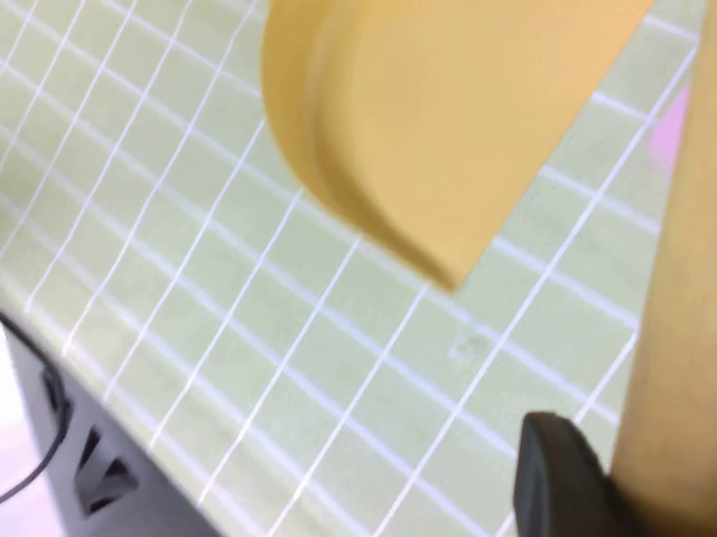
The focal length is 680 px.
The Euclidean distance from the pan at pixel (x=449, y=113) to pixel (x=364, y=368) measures 13.8 cm.
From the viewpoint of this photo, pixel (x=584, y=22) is 31.9 cm away.
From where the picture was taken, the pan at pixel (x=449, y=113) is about 34.5 cm away.
